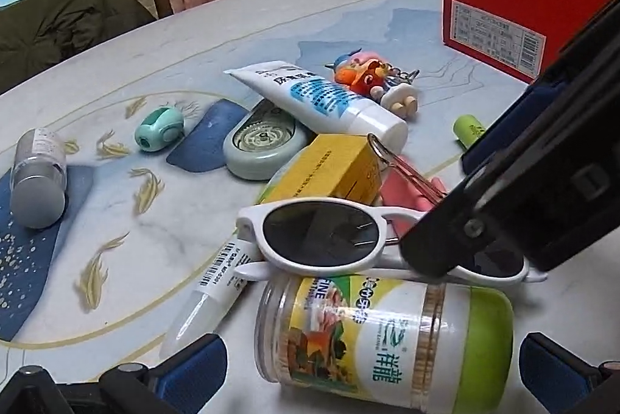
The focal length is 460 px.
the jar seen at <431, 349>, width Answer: Roughly 39 millimeters.
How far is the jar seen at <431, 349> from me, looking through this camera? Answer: Roughly 127 millimeters.
